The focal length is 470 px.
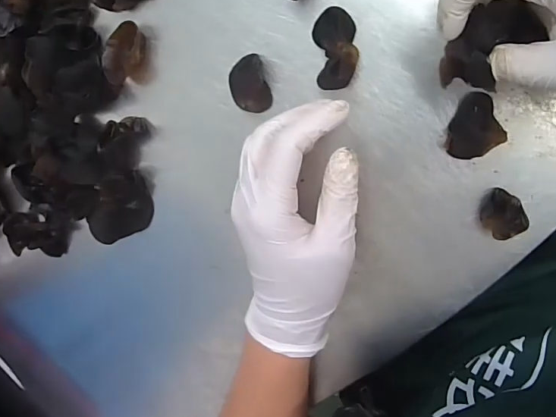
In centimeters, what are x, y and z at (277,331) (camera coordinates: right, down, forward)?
(-0.1, 7.6, 27.9)

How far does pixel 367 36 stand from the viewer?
0.27 m

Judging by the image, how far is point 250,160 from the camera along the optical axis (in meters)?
0.26

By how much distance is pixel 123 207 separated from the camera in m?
0.32

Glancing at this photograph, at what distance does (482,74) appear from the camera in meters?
0.20

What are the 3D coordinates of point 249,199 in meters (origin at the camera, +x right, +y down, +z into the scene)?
(-0.015, -0.005, 0.250)

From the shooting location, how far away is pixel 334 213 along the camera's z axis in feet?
0.80

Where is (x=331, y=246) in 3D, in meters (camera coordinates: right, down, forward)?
(0.028, 0.020, 0.244)

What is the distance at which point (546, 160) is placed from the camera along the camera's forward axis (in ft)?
0.85

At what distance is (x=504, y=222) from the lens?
0.846 ft

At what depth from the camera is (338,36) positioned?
0.26 m

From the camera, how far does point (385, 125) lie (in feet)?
0.93

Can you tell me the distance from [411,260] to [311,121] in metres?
0.12
